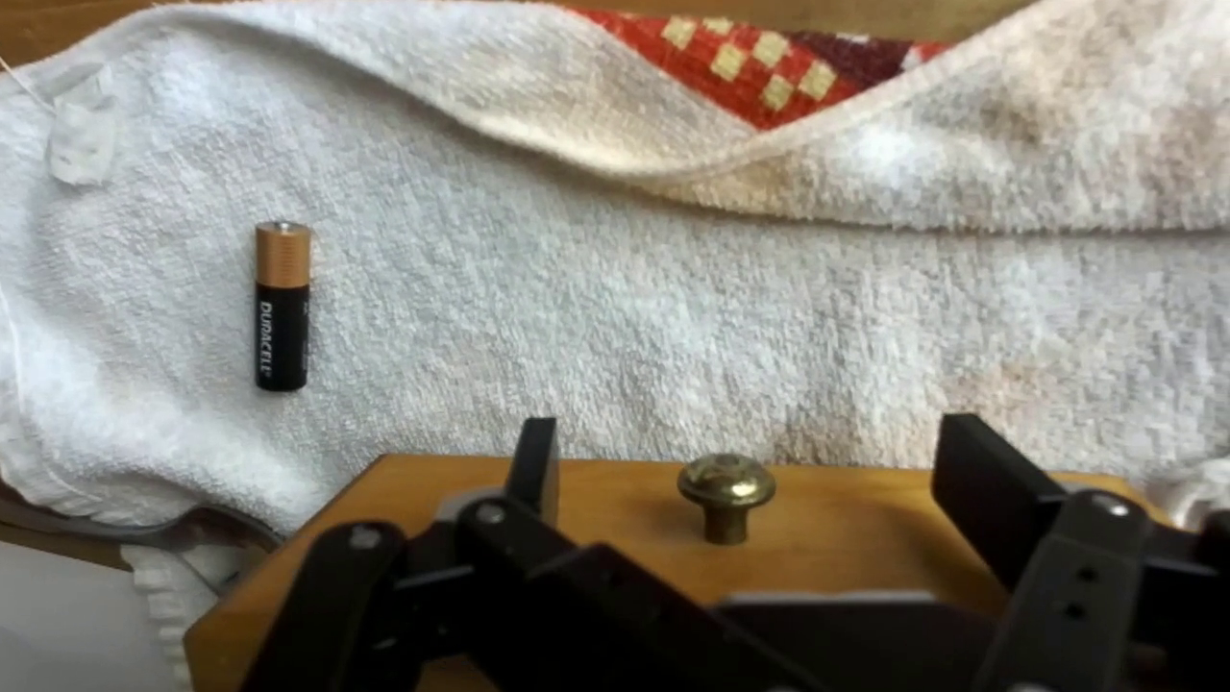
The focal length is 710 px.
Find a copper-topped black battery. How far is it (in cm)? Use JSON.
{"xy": [281, 326], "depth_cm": 20.0}
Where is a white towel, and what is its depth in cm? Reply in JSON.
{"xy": [616, 317], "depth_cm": 19.0}
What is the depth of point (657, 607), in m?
0.086
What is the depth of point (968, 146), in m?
0.158
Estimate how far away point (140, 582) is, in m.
0.257
